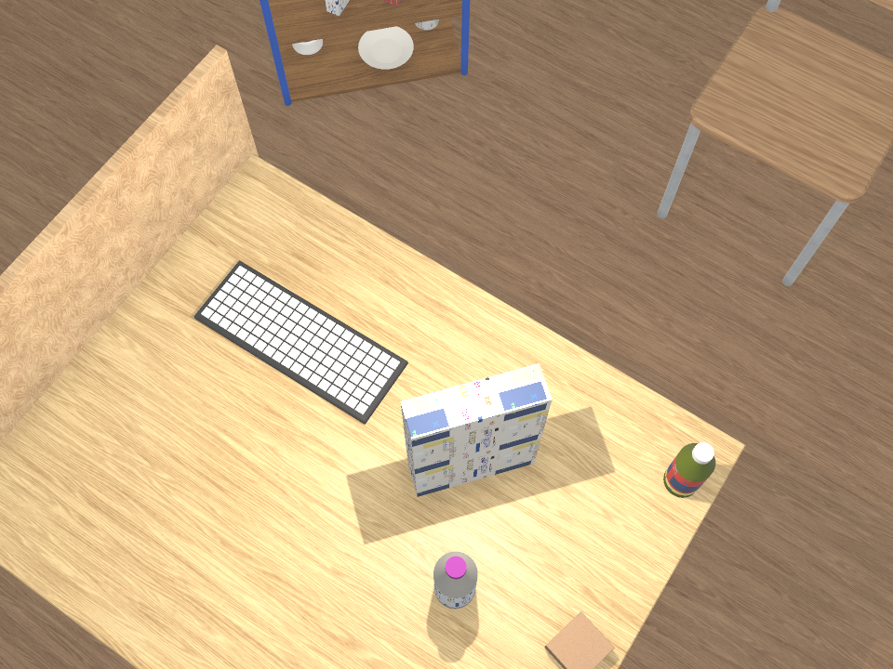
depth reading for the point at (637,662) ... 2.34 metres
camera depth of the box located at (579,645) ... 1.53 metres
sensor-to-bottle located at (689,469) distance ... 1.54 metres
distance camera to the point at (500,289) ... 2.72 metres
sensor-to-point at (512,74) distance ... 2.99 metres
dist the box located at (579,645) to the bottle located at (689,469) ... 0.31 metres
